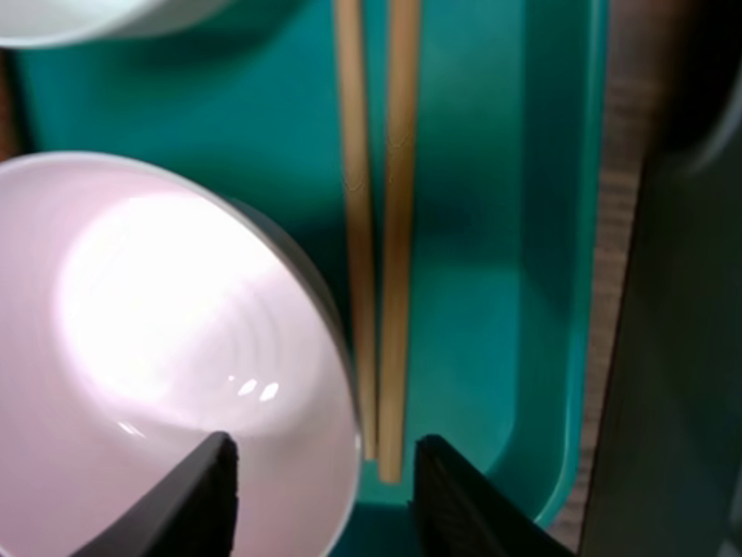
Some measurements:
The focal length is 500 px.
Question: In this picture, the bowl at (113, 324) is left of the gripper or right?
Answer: Left

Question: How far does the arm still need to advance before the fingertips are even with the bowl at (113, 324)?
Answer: 6.7 centimeters

